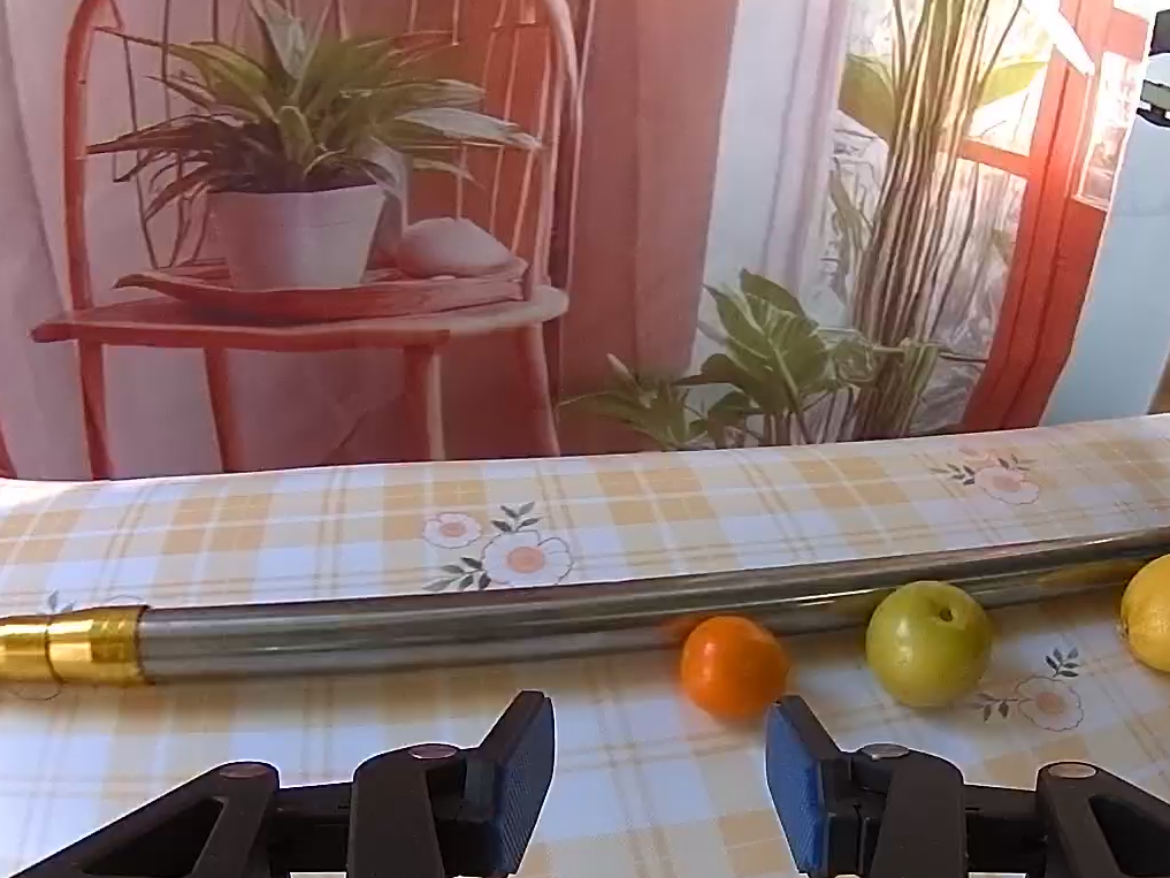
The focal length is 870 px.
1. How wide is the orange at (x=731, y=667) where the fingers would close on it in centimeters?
3.8 cm
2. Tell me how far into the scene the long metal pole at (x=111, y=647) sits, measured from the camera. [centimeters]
26.7 cm
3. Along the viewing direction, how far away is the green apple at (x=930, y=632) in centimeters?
29.8 cm
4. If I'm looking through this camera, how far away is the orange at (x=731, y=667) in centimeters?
29.1 cm
